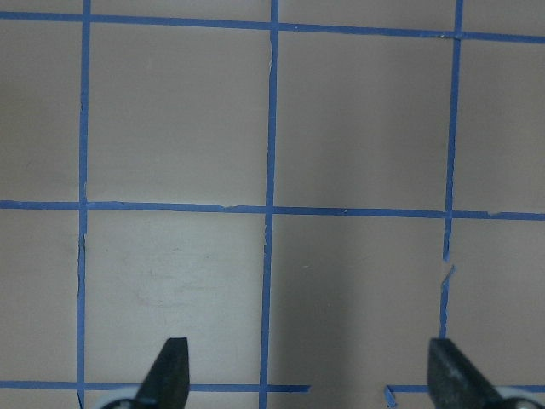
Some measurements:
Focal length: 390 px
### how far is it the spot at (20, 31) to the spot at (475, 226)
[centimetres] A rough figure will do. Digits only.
64

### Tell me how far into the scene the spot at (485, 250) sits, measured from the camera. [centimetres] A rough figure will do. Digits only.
53

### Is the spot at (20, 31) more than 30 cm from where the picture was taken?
yes

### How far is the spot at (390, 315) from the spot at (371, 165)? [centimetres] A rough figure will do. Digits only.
20

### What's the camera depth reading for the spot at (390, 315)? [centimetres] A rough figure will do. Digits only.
53

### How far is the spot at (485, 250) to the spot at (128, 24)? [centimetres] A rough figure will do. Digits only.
55

